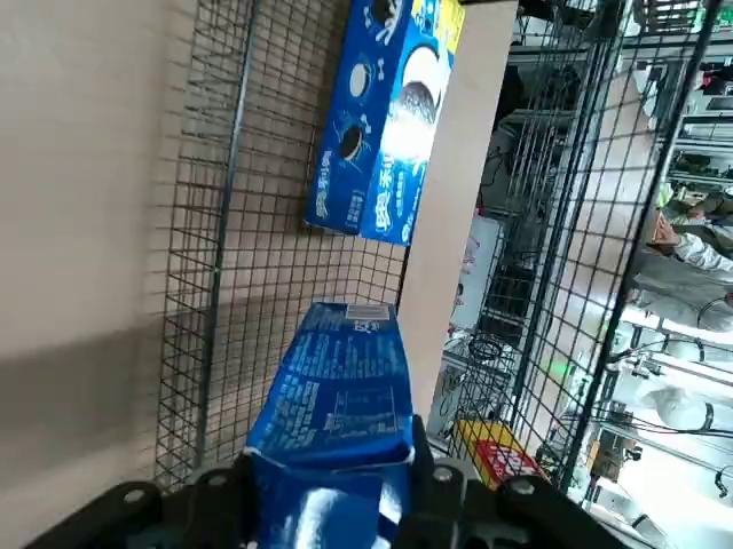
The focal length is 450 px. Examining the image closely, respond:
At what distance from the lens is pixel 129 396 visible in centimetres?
25.3

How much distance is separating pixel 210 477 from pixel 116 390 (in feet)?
0.57

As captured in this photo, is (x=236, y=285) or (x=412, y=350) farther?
(x=412, y=350)

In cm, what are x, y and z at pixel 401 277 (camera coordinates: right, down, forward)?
(2.7, 0.1, 36.2)

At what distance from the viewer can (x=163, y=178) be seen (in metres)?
0.24

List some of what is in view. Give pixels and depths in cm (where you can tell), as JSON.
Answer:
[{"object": "black wire rack", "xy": [229, 240]}, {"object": "glossy blue packet", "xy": [339, 389], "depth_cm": 16.2}]

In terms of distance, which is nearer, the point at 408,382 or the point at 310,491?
the point at 310,491

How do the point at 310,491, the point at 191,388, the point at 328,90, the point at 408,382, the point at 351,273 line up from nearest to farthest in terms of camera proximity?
the point at 310,491, the point at 408,382, the point at 191,388, the point at 328,90, the point at 351,273

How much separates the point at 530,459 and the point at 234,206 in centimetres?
23.4

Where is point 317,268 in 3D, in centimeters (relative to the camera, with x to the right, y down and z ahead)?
(-4.0, -0.7, 35.3)

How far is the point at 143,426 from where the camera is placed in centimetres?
26.5

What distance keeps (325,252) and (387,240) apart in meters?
0.07

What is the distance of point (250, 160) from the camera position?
0.28 meters

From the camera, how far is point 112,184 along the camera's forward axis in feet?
0.71

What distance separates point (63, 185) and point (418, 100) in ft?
0.69

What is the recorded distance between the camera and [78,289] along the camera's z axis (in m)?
0.22

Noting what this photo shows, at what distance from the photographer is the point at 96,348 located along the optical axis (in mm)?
231

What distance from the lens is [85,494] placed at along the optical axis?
246 millimetres
